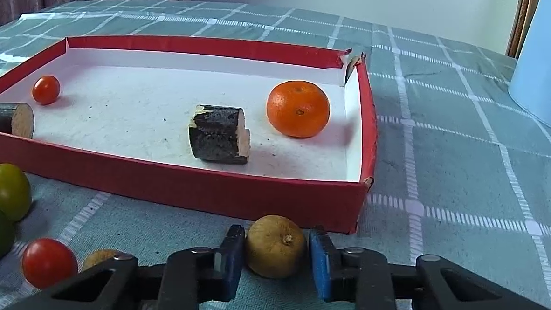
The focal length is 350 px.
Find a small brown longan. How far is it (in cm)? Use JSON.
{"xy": [276, 253], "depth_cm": 13.4}
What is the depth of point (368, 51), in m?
0.44
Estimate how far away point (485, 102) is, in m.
0.35
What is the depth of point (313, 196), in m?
0.17
